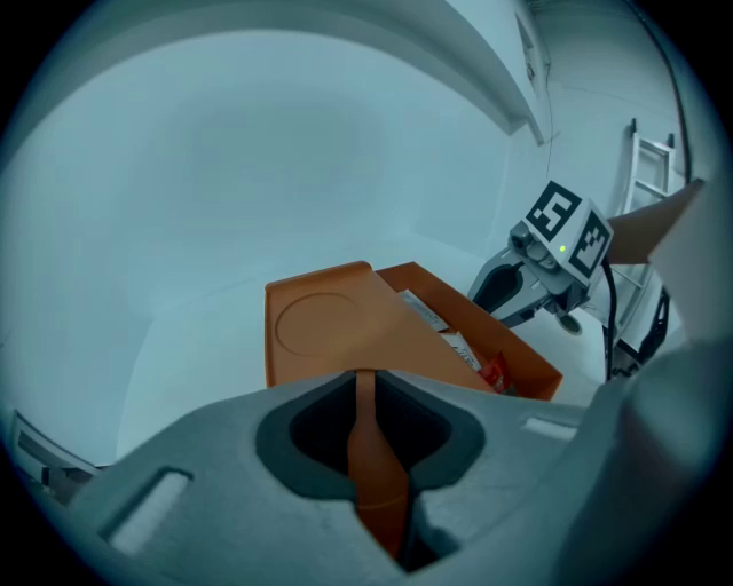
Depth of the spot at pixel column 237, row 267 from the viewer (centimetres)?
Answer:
about 34.5 centimetres
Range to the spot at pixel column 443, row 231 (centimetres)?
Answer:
about 71.5 centimetres
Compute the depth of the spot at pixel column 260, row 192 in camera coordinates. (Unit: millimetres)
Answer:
about 302 millimetres
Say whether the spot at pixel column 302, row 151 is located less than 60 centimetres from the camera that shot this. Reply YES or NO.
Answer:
YES
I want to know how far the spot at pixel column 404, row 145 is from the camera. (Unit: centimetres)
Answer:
about 41.8 centimetres
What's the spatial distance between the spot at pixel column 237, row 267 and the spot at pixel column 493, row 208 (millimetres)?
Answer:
about 1325 millimetres
